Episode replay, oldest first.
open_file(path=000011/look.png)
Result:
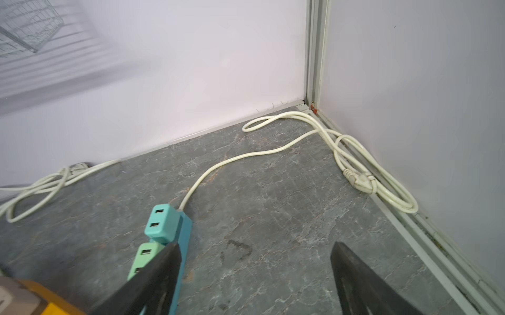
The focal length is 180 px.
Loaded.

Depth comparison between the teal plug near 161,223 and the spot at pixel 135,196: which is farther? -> The spot at pixel 135,196.
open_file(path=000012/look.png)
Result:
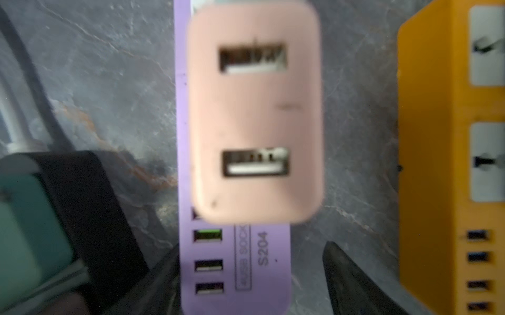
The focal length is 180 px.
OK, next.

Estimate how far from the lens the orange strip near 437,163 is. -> Roughly 8.8 cm.
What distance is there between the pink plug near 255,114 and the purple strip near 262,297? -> Roughly 8.1 cm.
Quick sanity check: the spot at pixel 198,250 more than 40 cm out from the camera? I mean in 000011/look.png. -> No.
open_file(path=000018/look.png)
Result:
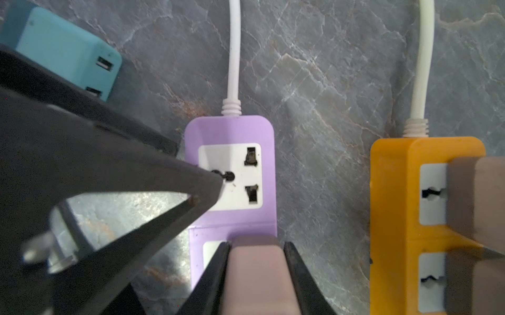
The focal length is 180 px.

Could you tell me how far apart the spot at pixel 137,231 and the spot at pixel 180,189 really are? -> Roughly 2.2 cm.
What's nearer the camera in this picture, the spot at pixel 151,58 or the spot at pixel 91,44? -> The spot at pixel 91,44.
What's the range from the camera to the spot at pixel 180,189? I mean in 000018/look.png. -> Roughly 6.8 cm.
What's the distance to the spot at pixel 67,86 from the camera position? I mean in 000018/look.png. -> Roughly 7.4 cm.
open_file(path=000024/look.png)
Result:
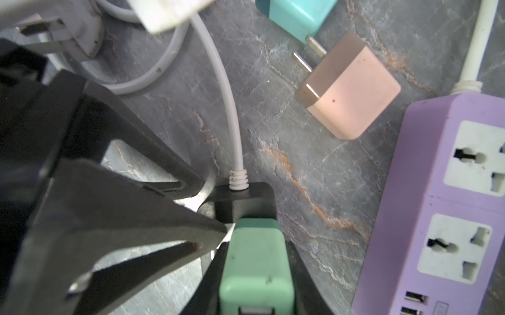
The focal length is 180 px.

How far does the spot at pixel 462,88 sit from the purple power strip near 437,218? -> Roughly 7.8 cm.
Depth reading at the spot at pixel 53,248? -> Roughly 3.6 cm.
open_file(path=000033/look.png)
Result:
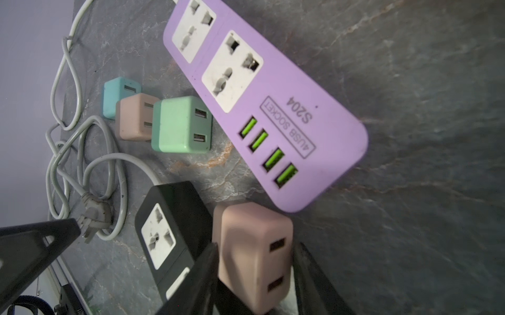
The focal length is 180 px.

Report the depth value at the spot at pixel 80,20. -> Roughly 35.4 cm.
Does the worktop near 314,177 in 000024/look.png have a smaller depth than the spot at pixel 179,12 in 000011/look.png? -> Yes.
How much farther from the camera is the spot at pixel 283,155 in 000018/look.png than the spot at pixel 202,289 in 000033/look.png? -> 6.1 cm.
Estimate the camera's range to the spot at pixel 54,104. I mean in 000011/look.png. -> Roughly 37.9 cm.
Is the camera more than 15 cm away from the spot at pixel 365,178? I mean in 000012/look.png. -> No.
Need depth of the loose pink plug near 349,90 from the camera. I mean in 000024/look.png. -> Roughly 10.1 cm.
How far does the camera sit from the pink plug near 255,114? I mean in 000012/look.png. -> Roughly 3.3 cm.
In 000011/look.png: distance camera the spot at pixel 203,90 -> Roughly 44.1 cm.
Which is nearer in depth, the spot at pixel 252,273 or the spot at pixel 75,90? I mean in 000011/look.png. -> The spot at pixel 252,273.
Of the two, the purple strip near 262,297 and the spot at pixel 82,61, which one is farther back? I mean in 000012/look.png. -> The spot at pixel 82,61.
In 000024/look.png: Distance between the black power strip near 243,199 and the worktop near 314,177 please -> Roughly 5.9 cm.
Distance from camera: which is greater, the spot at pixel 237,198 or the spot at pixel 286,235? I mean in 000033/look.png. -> The spot at pixel 237,198.
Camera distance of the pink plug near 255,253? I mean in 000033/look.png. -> Roughly 8.2 cm.
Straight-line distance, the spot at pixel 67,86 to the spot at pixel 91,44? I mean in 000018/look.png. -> Roughly 4.1 cm.
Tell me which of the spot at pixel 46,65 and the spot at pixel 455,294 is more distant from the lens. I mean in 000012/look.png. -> The spot at pixel 46,65.
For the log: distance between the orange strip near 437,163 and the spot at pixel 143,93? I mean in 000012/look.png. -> Roughly 16.4 cm.
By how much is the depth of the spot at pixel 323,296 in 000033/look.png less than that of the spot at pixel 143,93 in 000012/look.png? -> 4.7 cm.
